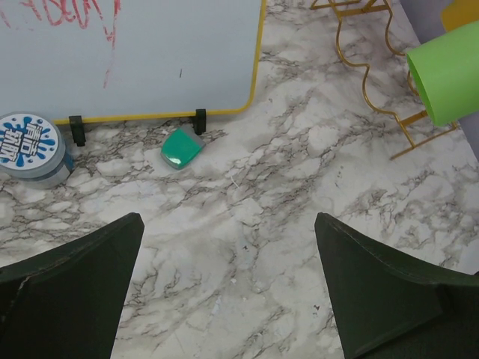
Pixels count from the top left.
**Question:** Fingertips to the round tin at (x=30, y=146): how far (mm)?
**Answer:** About 248mm

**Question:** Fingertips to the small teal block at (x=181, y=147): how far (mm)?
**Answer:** About 259mm

